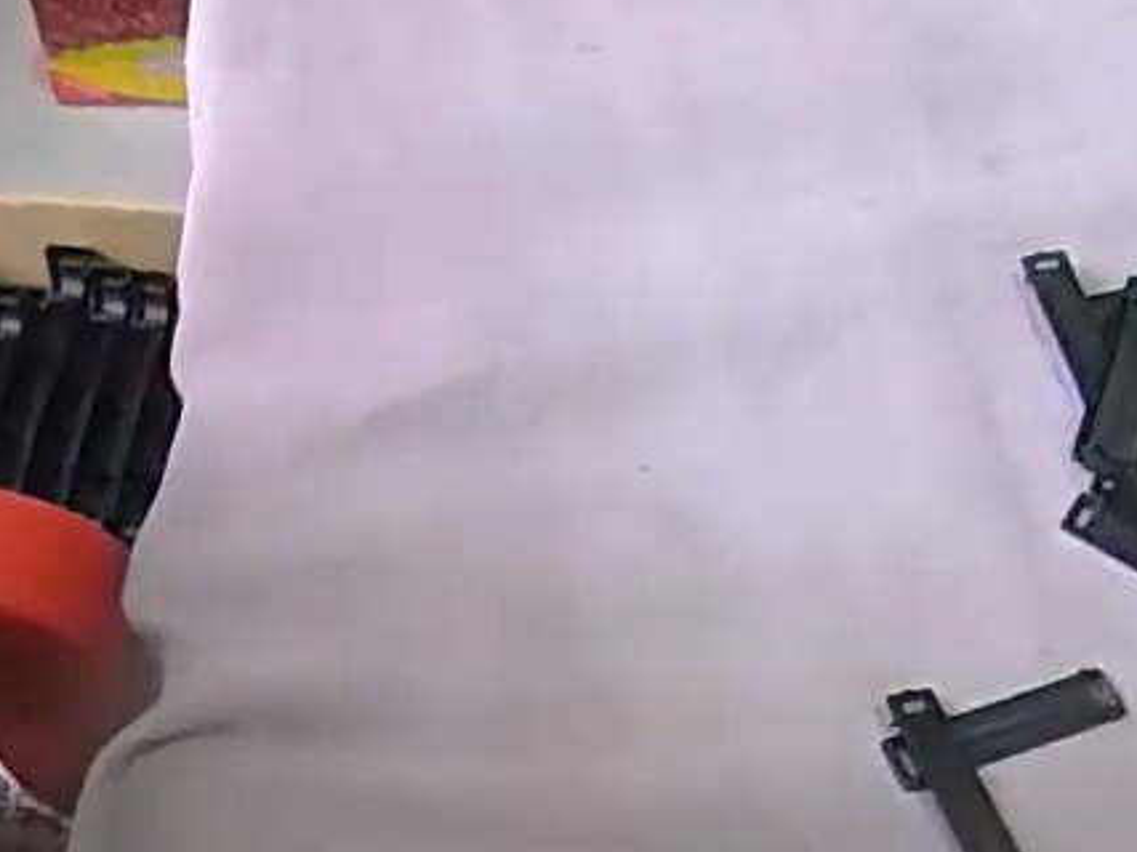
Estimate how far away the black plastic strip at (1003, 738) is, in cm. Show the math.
Edge pixels: (884, 755), (1107, 676)
True span ~ 4.4 cm
Apparent span = sqrt((1107 - 884)**2 + (755 - 676)**2) = 237 px
Focal length ~ 1510 px
Distance = focal length * true span / apparent span = 1510 * 4.4 / 237 = 28.0 cm
